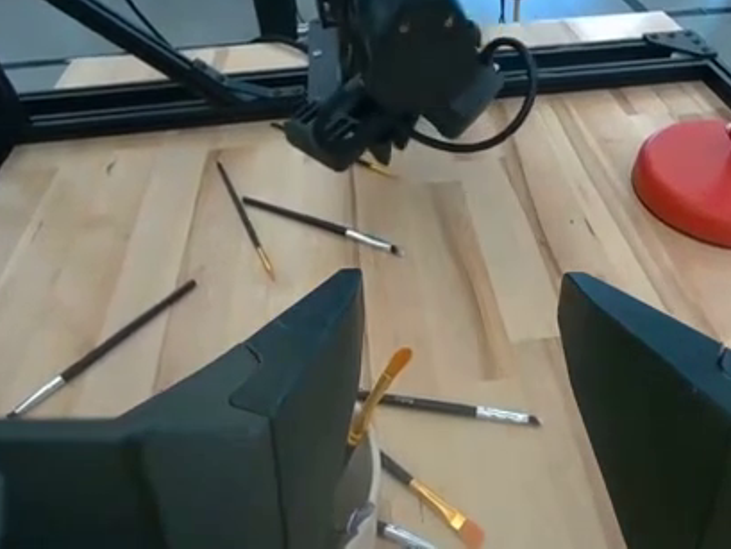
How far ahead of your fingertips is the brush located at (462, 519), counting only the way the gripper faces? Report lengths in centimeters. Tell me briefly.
Roughly 13.0 centimeters.
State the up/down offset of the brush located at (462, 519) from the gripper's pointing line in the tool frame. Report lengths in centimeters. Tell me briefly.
Estimate: 18.8 centimeters down.
